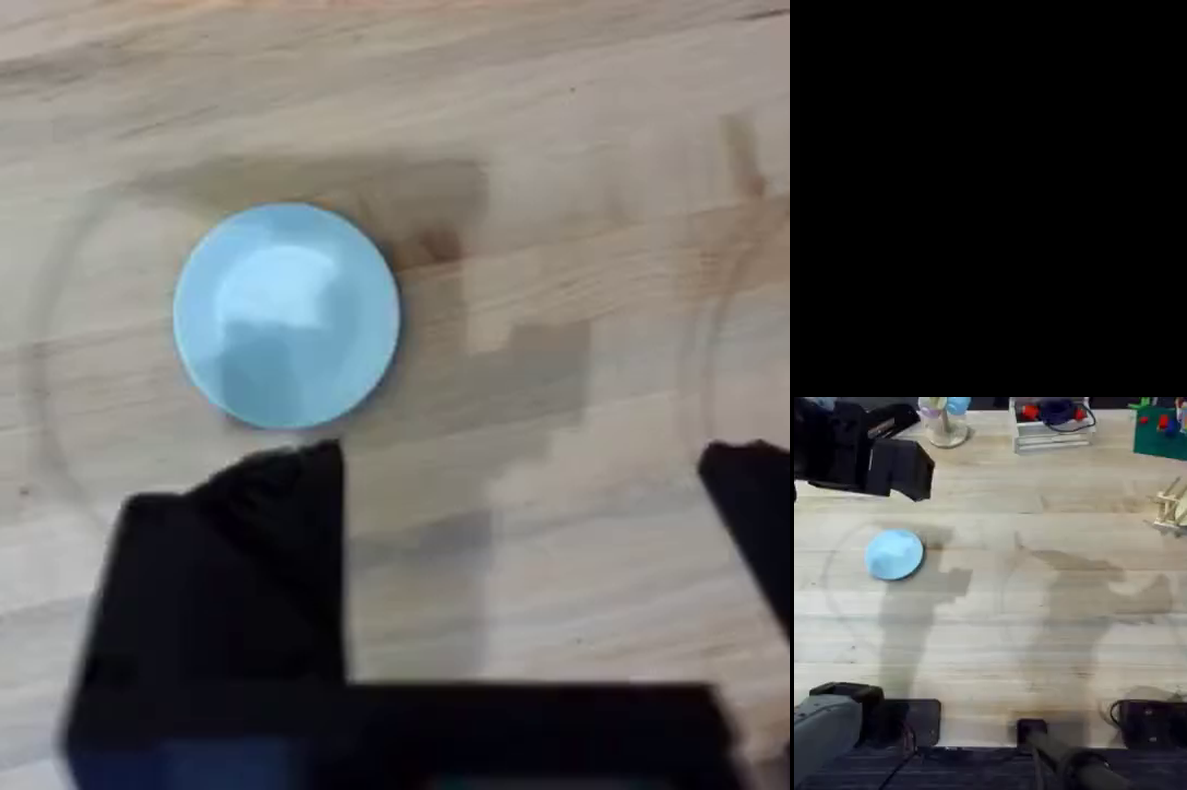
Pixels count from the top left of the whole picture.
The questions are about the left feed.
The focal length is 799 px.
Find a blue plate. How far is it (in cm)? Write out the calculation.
Position in the image: (288, 314)
Edges: (172, 315), (402, 315)
Span in pixels = 402 - 172 = 230 px
Physical span ≈ 11.8 cm
Distance = focal length × physical span / span in pixels = 799 × 11.8 / 230 = 41.0 cm
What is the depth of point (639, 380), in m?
0.434
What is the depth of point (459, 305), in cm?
42.1
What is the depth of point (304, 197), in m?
0.407
